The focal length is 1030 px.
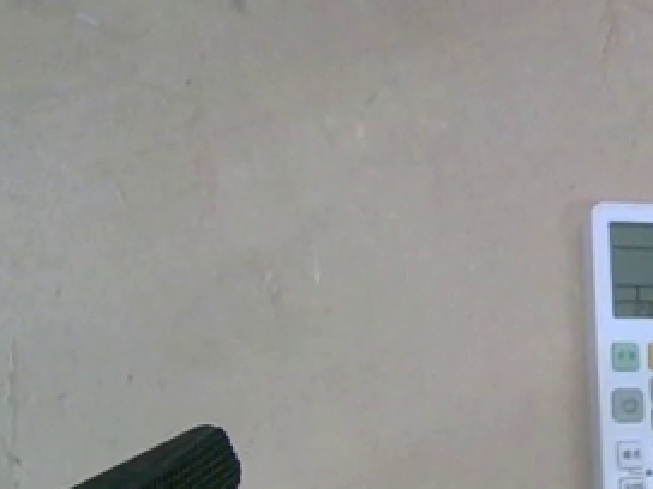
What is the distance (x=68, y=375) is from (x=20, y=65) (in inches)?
4.48

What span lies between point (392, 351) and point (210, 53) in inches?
5.18

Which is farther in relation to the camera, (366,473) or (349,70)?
(349,70)

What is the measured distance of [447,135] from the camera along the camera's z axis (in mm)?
406

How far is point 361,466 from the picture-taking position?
0.375 meters

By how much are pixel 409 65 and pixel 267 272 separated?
0.098 meters

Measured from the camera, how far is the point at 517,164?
40.4 cm

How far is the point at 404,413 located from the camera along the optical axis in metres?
0.379

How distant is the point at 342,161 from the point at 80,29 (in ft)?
0.344

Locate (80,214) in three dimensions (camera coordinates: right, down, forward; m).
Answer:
(-0.082, -0.010, 0.397)

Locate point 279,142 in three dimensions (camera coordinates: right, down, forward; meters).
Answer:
(-0.015, -0.038, 0.405)

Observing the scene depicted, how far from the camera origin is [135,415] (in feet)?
1.244

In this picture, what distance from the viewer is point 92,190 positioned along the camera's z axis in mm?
399

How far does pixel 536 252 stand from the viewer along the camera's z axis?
395mm

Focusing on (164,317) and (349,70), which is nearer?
(164,317)

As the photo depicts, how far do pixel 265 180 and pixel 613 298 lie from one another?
0.136 metres

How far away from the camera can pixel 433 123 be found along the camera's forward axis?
40.8 centimetres

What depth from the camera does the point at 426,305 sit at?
1.277 ft

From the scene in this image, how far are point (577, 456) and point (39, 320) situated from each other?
193 millimetres

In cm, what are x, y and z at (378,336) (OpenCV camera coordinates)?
(2.0, 3.4, 38.6)
